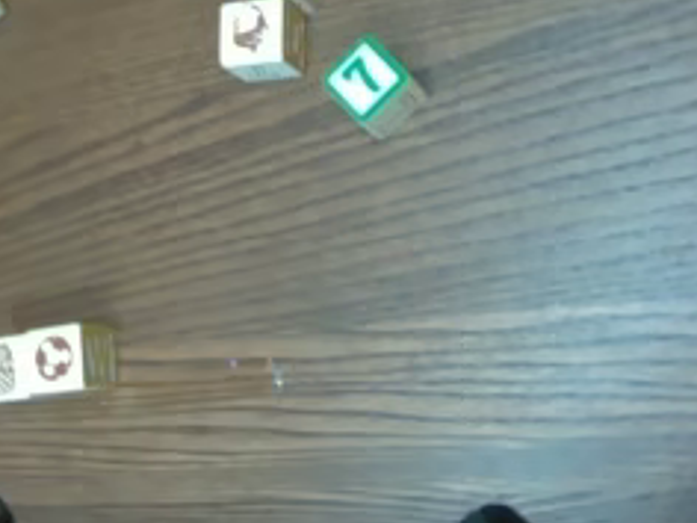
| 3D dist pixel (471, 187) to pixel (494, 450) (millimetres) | 109 |
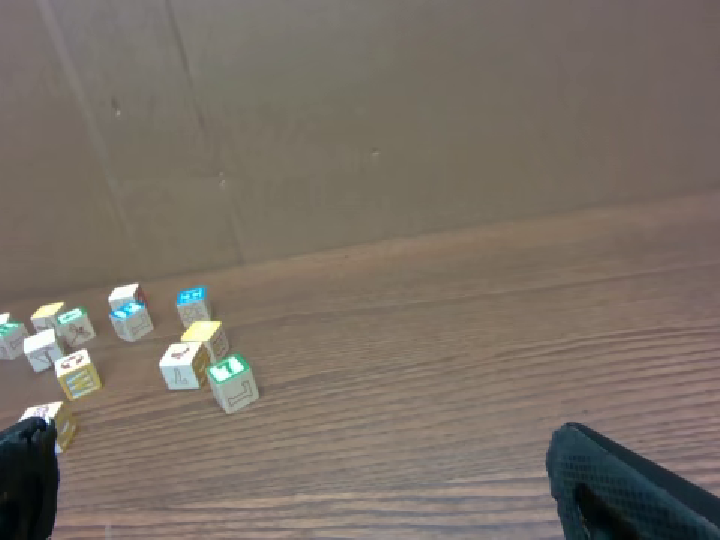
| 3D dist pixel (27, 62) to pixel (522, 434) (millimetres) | 635 |
